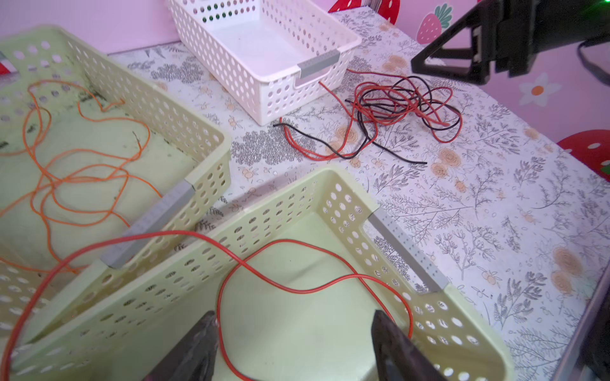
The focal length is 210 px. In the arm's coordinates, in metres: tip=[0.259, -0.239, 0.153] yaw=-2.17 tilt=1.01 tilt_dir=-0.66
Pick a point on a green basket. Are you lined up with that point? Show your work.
Green basket: at (291, 336)
Spot straight below the gripper: (279, 331)
Error right in the picture ≈ 0.013 m
Error up in the picture ≈ -0.005 m
Picture right, in the arm's axes = (cos(yaw), sin(yaw)) = (cos(-2.17), sin(-2.17)) = (-0.564, -0.826)
Picture up, in the arm's axes = (-sin(yaw), cos(yaw)) = (0.826, -0.564)
Move = error right × picture right + error up × picture up = 0.013 × (-0.564, -0.826) + (-0.005) × (0.826, -0.564) = (-0.011, -0.008) m
New position = tip + move = (0.259, -0.239) + (-0.011, -0.008) = (0.248, -0.247) m
Distance to move = √((-0.011)² + (-0.008)²) = 0.014 m
Lined up (within 0.02 m)? 0.014 < 0.02, so yes
